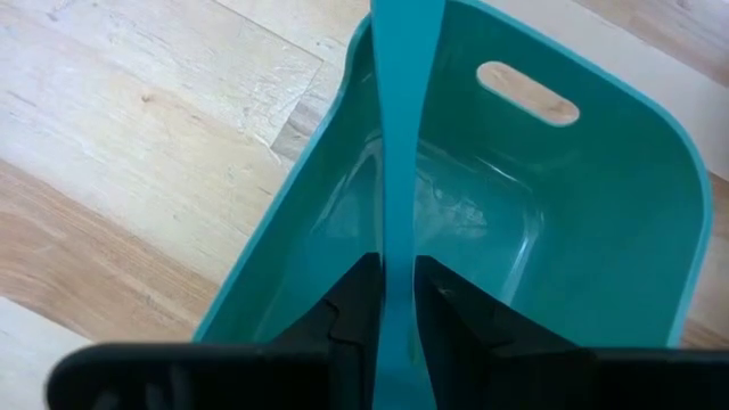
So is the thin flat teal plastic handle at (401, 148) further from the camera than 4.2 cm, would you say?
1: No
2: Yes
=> 2
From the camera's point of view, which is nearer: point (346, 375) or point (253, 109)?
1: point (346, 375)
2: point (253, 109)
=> 1
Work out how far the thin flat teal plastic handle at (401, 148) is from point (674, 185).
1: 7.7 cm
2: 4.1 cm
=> 1
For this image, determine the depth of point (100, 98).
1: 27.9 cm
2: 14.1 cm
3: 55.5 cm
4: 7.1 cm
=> 2
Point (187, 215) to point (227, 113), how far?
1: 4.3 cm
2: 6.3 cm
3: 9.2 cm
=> 1
